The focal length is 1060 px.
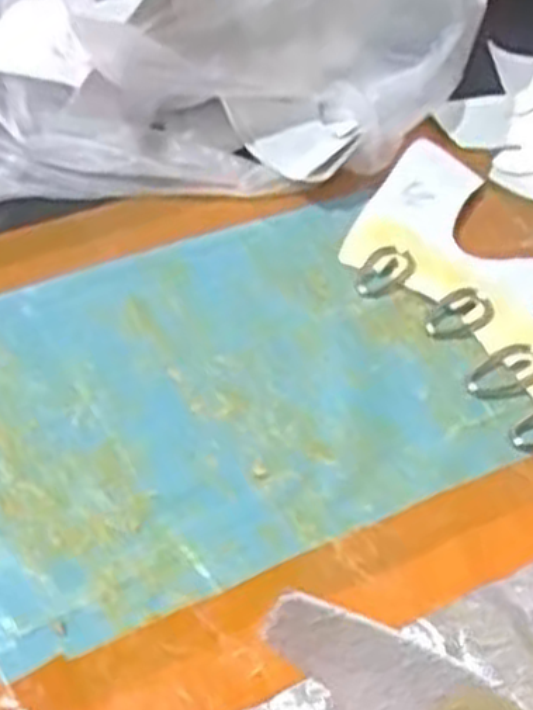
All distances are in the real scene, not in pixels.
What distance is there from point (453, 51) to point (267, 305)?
204mm

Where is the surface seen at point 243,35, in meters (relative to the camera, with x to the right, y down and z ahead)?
(-0.011, -0.152, 0.533)

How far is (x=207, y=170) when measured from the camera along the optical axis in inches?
20.14

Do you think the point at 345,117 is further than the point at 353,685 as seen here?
Yes

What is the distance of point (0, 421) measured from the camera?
0.39 metres

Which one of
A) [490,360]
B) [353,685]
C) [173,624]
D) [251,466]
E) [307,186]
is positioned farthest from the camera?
[307,186]

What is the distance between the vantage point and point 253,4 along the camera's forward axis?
1.744 ft

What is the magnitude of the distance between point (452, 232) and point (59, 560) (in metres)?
0.24

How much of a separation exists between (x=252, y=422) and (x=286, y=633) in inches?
7.12

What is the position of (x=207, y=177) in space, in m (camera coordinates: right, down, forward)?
(-0.028, -0.082, 0.508)

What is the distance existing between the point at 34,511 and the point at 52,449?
0.094ft

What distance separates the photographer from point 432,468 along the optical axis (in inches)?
14.85

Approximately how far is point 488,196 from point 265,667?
0.28 m

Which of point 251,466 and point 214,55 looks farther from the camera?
point 214,55

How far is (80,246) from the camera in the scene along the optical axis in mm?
474

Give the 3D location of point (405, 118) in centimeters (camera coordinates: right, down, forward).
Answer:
(6.8, -11.4, 53.6)

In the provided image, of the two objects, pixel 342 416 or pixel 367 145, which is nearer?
pixel 342 416

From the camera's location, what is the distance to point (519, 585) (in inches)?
13.15

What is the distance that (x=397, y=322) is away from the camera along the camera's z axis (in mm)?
442

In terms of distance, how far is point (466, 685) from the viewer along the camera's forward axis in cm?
21.0

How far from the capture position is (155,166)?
0.51 meters

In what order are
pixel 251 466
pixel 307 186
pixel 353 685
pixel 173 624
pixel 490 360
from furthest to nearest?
1. pixel 307 186
2. pixel 490 360
3. pixel 251 466
4. pixel 173 624
5. pixel 353 685

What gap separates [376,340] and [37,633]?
0.609 feet
